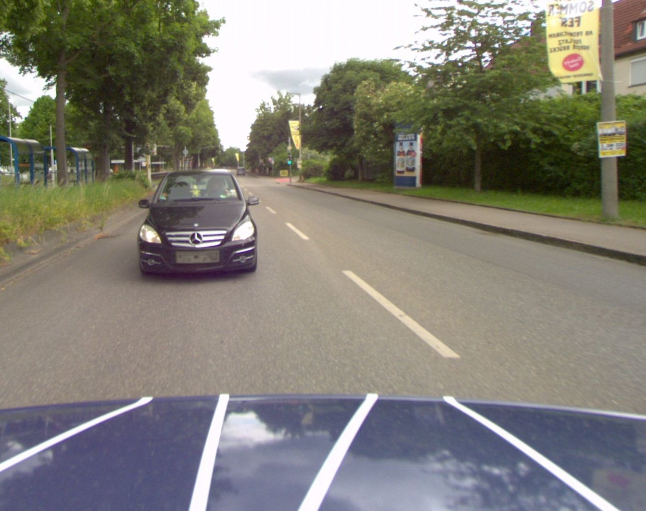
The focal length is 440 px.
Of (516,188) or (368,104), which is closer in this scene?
(516,188)

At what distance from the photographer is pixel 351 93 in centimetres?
3238

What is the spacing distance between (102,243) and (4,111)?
130ft

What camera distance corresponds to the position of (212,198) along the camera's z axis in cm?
809

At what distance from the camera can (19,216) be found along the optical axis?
24.5ft

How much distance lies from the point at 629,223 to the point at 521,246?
3370 mm

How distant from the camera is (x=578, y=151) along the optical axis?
664 inches

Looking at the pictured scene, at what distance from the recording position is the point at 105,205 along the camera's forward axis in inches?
491

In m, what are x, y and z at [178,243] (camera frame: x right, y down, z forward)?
(-1.99, -0.13, 5.77)

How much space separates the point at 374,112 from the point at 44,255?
72.1 feet

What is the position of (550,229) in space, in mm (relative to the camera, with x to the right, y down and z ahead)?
(5295, -750, 12213)

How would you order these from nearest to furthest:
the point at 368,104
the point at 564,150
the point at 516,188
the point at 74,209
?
the point at 74,209
the point at 564,150
the point at 516,188
the point at 368,104

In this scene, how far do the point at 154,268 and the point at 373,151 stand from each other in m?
23.4

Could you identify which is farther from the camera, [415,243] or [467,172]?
[467,172]

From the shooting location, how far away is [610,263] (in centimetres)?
898

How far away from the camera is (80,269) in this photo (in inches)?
282

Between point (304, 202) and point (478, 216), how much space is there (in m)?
9.41

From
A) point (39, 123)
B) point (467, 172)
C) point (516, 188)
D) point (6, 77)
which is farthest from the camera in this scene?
point (39, 123)

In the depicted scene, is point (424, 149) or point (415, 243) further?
point (424, 149)

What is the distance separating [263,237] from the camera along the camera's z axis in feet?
35.6

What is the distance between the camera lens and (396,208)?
18090 millimetres

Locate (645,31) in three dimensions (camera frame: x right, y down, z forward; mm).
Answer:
(16775, -12127, 26031)

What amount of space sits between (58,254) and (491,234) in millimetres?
10161
